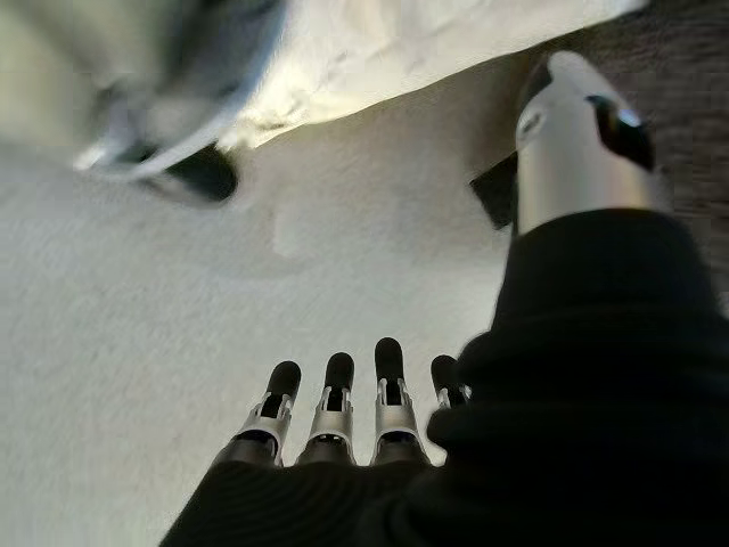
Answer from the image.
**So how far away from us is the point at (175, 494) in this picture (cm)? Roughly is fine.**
31 centimetres

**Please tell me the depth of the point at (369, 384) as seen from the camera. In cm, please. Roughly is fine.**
34 centimetres

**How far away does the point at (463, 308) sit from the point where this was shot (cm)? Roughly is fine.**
35 centimetres

